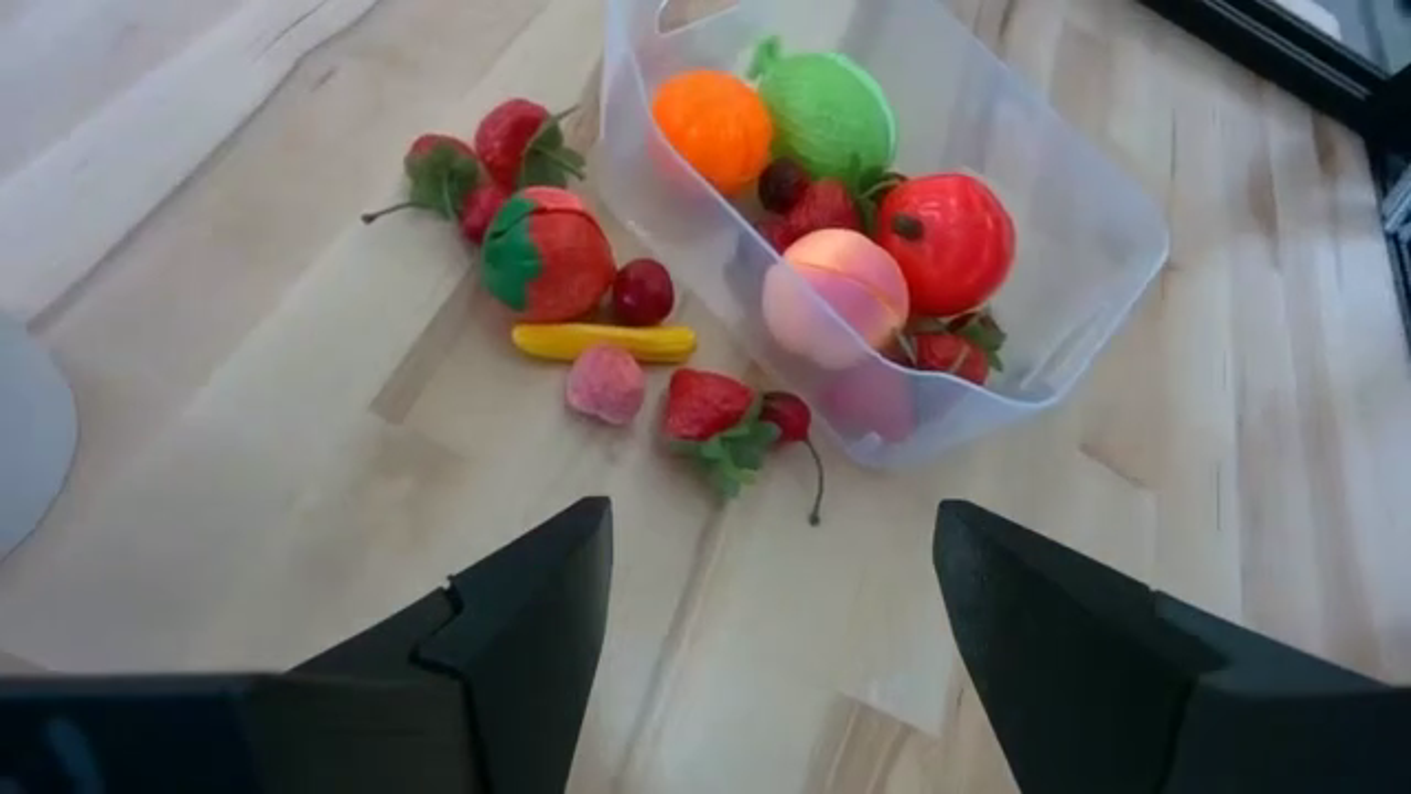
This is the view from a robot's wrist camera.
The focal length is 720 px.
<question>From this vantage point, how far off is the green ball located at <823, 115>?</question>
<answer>It's roughly 29.8 cm from the lens.</answer>
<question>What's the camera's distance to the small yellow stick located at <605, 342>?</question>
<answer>I'd say 24.5 cm.</answer>
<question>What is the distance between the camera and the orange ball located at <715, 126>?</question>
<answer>Roughly 28.1 cm.</answer>
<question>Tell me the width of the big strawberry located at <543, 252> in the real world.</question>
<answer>Just about 4.4 cm.</answer>
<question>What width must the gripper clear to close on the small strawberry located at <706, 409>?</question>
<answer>About 2.9 cm.</answer>
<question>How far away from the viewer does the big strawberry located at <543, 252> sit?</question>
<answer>Approximately 23.0 cm.</answer>
